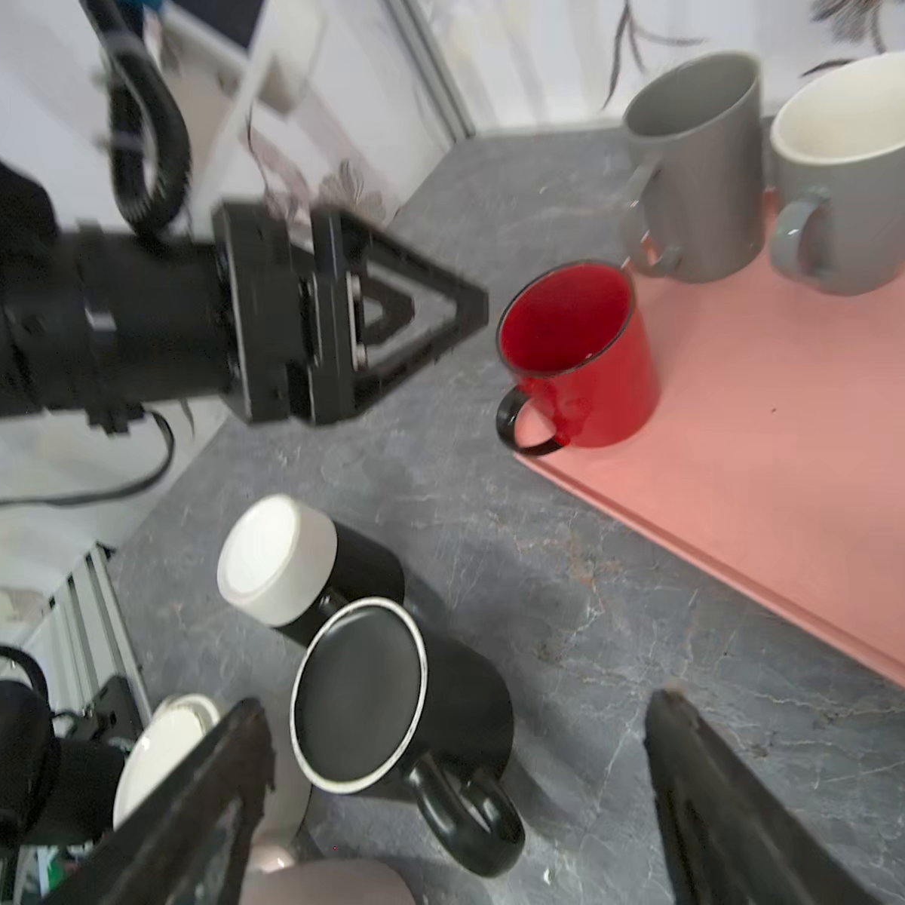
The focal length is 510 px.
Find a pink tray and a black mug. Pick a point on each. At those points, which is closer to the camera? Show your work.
Pink tray: at (894, 454), depth ≈ 26.6 cm
Black mug: at (401, 714), depth ≈ 22.4 cm
Compare the depths: 22.4 < 26.6
Closer: black mug
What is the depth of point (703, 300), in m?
0.38
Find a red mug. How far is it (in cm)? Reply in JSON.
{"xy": [572, 328], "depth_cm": 36.6}
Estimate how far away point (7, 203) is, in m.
0.14
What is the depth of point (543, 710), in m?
0.29
